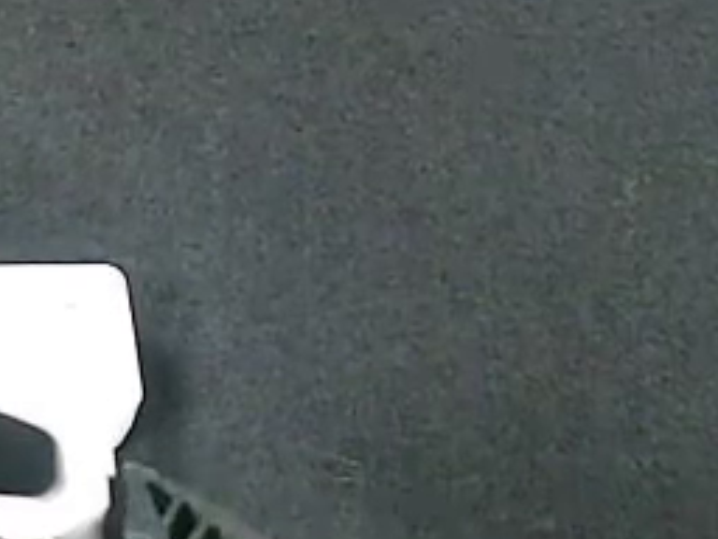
[INFO] the point at <481, 343> depth (from camera): 241 millimeters
[INFO] depth reading for the point at <318, 26>: 272 millimeters
[INFO] camera range to the point at <284, 136>: 258 millimeters
[INFO] the point at <629, 37> camera distance: 278 millimeters
